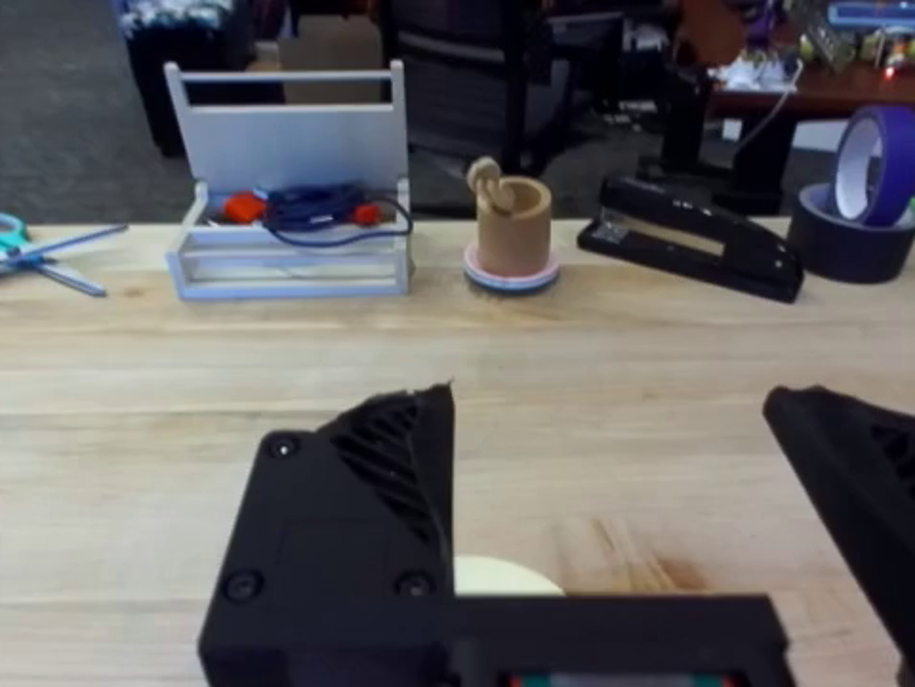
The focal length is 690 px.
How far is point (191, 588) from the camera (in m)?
0.341
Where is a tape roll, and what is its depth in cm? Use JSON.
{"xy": [872, 203], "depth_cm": 53.2}
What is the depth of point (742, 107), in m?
1.347
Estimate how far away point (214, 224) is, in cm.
60.3
